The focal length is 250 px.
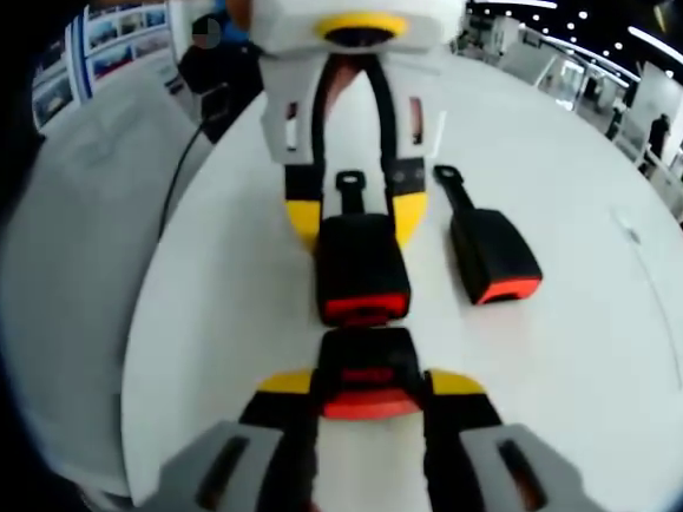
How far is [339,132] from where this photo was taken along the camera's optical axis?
0.989ft

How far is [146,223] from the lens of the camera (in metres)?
0.211

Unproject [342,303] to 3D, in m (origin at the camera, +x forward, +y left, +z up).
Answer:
(0.126, -0.001, -0.024)

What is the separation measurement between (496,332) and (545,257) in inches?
3.89

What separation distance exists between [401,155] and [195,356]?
178mm

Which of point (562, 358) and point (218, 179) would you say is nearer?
point (562, 358)

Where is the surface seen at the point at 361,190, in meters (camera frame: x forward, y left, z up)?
(0.214, -0.017, 0.058)

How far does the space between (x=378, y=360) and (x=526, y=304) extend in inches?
4.89

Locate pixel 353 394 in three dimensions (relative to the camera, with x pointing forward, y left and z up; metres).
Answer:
(0.099, -0.004, -0.061)

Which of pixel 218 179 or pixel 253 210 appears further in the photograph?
pixel 218 179

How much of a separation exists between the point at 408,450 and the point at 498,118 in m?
0.528

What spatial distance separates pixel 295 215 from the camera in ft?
0.482

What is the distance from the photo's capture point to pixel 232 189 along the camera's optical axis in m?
0.240

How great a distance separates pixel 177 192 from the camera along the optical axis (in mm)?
257

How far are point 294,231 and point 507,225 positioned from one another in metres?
0.162

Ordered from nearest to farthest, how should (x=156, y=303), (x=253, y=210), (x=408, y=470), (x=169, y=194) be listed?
(x=408, y=470), (x=156, y=303), (x=253, y=210), (x=169, y=194)

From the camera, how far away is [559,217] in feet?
0.644

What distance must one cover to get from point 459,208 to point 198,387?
0.234 m

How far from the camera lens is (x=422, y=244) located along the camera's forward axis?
0.181m

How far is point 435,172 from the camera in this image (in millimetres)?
225

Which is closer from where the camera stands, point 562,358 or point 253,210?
point 562,358

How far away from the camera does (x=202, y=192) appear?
244mm

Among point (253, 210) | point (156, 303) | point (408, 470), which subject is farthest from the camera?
point (253, 210)
